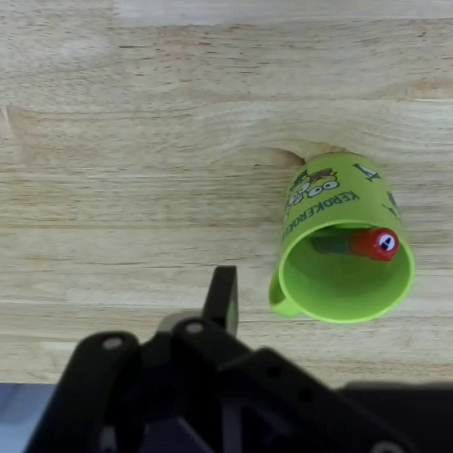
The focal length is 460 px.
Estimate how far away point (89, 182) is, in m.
0.38
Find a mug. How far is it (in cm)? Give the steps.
Location: (343, 288)
Edge pixels: (334, 322), (364, 157)
Apparent size = sqrt((364 - 334)^2 + (322 - 157)^2) = 168 px
Actual size ≈ 12.2 cm
Depth = focal length * actual size / apparent size = 460 * 12.2 / 168 = 33.4 cm
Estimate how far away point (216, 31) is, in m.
0.31
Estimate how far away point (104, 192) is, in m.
0.38
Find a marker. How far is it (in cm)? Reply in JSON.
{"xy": [371, 243], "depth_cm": 25.8}
